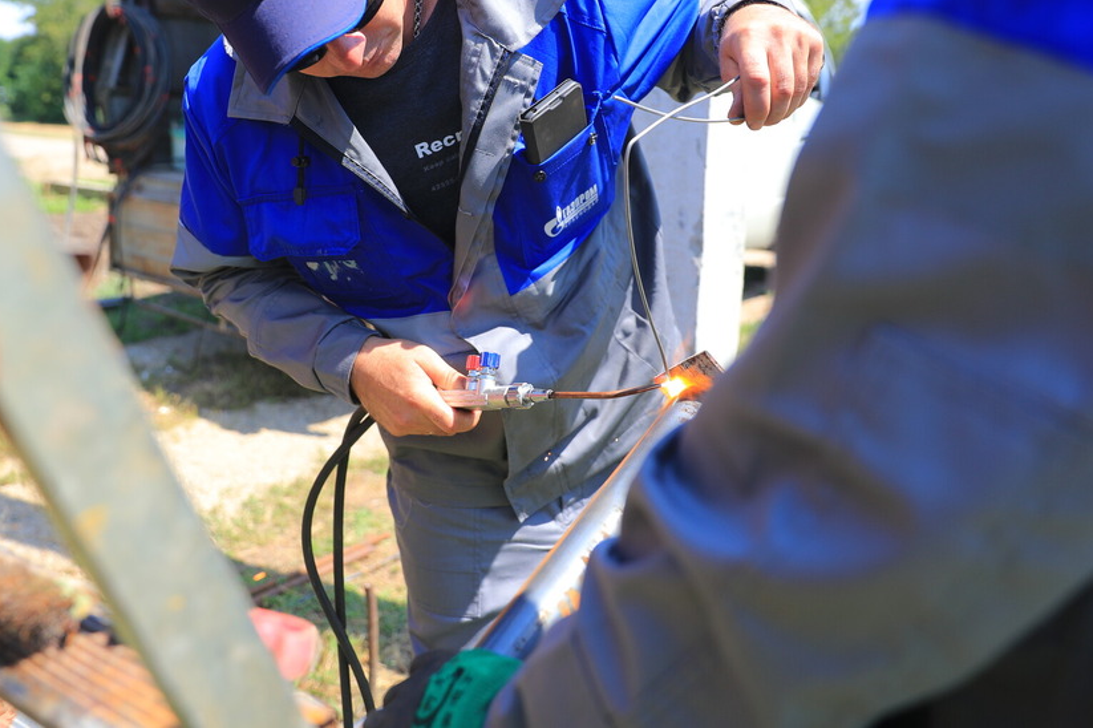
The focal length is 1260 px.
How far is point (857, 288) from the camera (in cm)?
69.3
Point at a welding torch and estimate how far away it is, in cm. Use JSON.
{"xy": [515, 393], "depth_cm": 149.5}
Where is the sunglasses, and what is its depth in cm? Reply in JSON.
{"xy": [371, 1], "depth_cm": 147.6}
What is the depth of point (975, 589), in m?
0.69
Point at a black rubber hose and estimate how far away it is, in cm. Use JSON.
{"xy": [315, 577], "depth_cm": 167.9}
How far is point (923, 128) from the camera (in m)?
0.68
